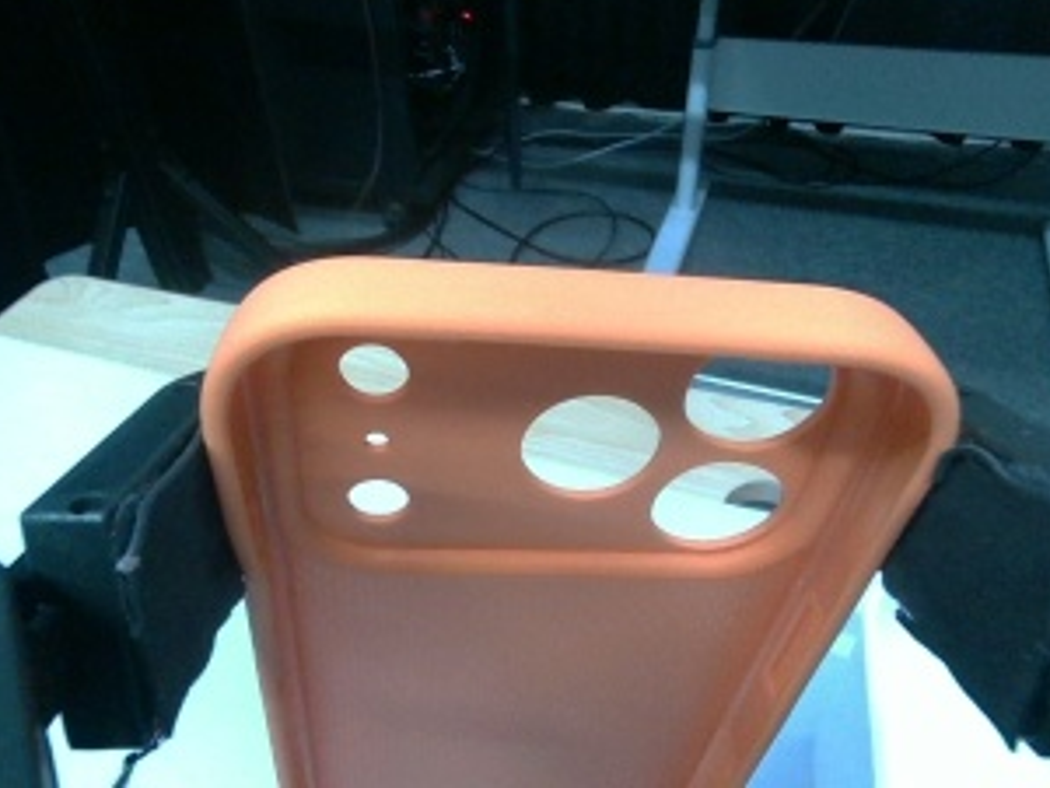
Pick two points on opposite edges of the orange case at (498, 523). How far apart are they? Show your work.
Real size ≈ 7.1 cm
Edge pixels: (229, 523), (901, 523)
Apparent size = 901 - 229 = 672 px
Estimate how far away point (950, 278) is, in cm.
151.5
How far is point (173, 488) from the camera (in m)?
0.070
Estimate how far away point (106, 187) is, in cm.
144.4
